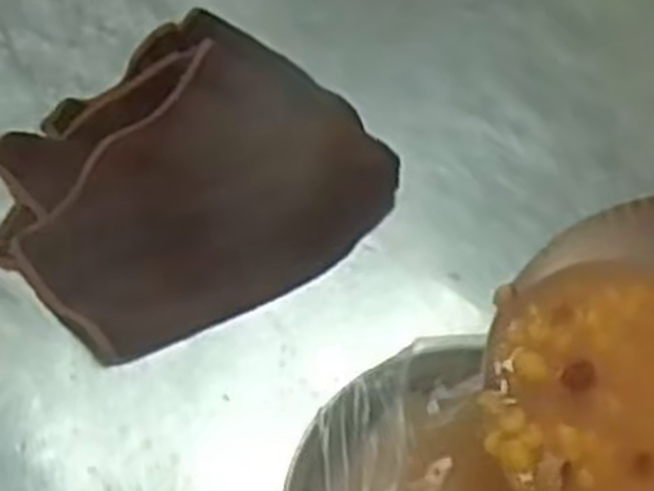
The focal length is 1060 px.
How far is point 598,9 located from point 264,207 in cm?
25.1

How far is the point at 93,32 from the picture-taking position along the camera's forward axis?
612 millimetres

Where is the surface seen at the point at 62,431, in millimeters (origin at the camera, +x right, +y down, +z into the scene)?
(-118, 83, 464)

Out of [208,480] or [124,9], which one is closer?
[208,480]

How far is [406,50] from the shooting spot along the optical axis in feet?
1.992

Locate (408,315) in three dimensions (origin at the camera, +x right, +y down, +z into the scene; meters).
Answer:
(0.038, 0.033, 0.506)

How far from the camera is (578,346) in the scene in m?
0.353

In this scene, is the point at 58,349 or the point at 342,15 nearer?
the point at 58,349

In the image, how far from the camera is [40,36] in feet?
1.992

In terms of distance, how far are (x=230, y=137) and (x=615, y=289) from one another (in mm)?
241

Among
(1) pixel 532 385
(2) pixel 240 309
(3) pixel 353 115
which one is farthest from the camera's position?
(3) pixel 353 115

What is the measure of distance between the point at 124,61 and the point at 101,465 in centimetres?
24.3

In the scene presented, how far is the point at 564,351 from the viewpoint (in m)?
0.352

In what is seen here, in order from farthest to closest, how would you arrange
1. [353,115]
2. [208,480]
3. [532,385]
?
1. [353,115]
2. [208,480]
3. [532,385]

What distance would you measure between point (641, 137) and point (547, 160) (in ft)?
0.175

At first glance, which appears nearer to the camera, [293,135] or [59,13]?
[293,135]

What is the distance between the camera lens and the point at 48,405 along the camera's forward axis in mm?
472

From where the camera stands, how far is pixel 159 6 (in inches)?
24.60

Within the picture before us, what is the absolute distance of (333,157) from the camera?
54.3cm

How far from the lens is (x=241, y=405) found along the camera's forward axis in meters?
0.475

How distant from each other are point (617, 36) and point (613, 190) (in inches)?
4.81

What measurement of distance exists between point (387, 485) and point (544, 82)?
1.008 feet

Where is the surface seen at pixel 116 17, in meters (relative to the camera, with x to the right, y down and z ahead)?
(-0.123, -0.133, 0.619)
